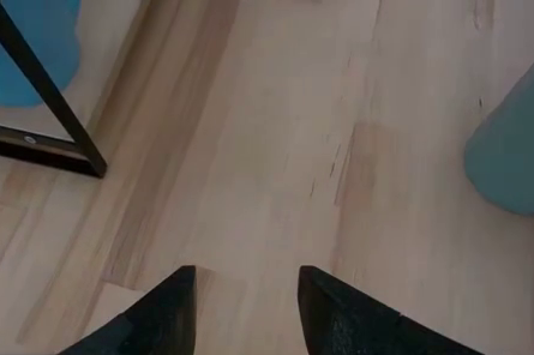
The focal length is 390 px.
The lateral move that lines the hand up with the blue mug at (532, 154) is 16.3cm to the right.
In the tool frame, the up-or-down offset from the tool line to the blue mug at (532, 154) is 1.7cm up.
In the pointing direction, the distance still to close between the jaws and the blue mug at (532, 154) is 11.7cm.
